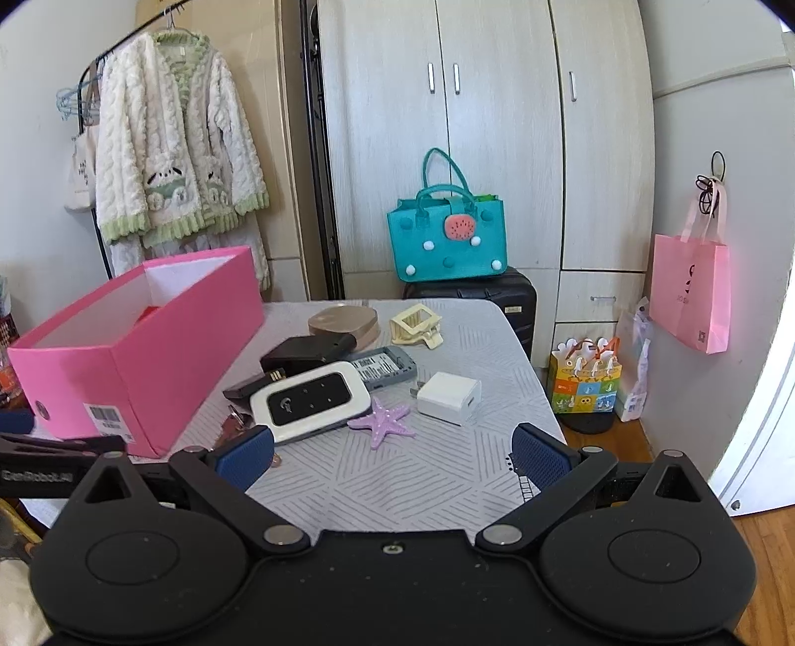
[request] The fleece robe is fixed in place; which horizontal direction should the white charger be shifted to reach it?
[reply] left
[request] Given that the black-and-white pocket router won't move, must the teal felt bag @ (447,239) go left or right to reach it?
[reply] left
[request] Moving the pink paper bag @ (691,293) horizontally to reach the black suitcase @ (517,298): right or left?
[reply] left
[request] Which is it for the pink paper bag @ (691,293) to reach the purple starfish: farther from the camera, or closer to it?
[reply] closer
